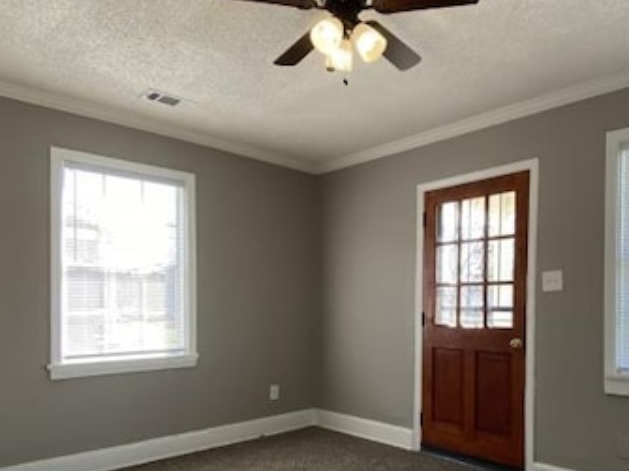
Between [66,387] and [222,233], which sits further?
[222,233]

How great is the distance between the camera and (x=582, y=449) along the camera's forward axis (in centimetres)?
294

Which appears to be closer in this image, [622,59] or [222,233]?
[622,59]

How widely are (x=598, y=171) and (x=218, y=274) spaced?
9.99 feet

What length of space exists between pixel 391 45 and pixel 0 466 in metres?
3.43

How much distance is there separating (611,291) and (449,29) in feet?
5.82

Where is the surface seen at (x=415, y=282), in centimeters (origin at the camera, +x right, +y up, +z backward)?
(86, -40, -426)

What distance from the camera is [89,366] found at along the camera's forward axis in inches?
154

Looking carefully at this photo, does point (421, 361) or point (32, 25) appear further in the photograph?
point (421, 361)

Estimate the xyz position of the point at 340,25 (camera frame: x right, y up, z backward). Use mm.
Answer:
(126, 789, -2161)

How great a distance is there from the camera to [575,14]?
2.48m

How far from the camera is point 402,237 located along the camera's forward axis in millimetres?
4427

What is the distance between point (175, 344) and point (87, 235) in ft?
3.36

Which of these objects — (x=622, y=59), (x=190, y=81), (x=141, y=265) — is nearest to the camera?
(x=622, y=59)

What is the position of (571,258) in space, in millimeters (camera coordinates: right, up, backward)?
(1679, -144, -3191)

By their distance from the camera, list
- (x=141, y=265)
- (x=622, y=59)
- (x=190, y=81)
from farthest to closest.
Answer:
(x=141, y=265), (x=190, y=81), (x=622, y=59)

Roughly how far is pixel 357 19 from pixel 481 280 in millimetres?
2209

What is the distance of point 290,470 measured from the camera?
366 cm

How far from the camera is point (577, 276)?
3140 millimetres

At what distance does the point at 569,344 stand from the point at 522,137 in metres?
1.48

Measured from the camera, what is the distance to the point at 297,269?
5096 mm

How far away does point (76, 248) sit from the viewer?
402 centimetres

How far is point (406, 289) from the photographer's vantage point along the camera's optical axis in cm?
433
